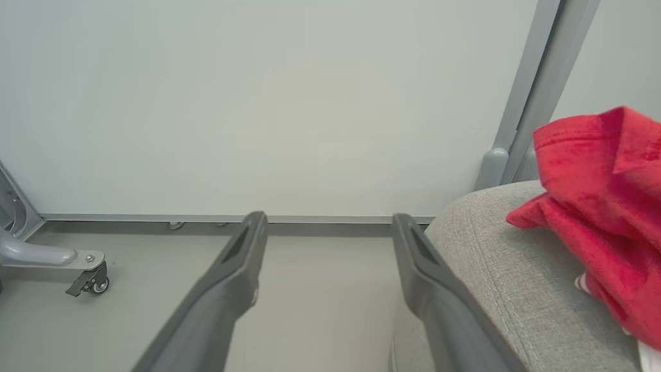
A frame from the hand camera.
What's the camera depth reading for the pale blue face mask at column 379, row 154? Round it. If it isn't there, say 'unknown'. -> unknown
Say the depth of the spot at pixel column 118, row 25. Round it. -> ~44cm
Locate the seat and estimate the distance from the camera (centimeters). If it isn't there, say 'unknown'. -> column 516, row 285, 21cm
